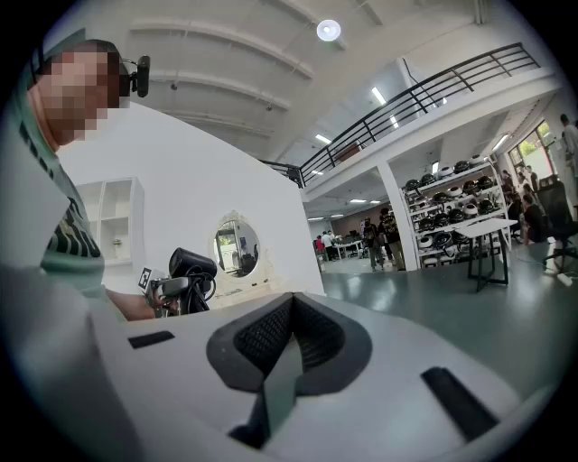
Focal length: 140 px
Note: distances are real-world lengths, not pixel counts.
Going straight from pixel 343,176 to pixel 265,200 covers 2.58 m.
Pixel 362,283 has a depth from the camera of 2.66 m.
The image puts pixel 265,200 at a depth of 1.68 m.
